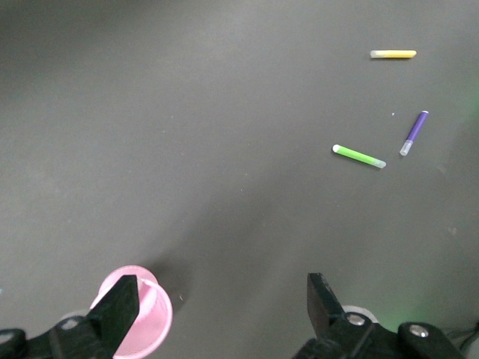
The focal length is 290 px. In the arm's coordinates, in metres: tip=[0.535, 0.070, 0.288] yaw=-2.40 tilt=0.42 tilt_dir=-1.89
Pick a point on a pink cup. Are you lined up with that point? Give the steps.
Pink cup: pixel (150, 328)
Spot straight below the gripper: (164, 245)
Error right in the image ≈ -0.023 m
Error up in the image ≈ -0.096 m
Image right, in the arm's axes = (cos(yaw), sin(yaw)) = (cos(-2.40), sin(-2.40)) = (-0.737, -0.675)
Image up, in the arm's axes = (-sin(yaw), cos(yaw)) = (0.675, -0.737)
Move = error right × image right + error up × image up = -0.023 × (-0.737, -0.675) + (-0.096) × (0.675, -0.737) = (-0.048, 0.086) m
Goal = tip + move = (0.535, 0.070) + (-0.048, 0.086) = (0.487, 0.156) m
Distance to move = √((-0.048)² + 0.086²) = 0.098 m
Lined up (within 0.02 m)? 0.098 ≥ 0.02, so no
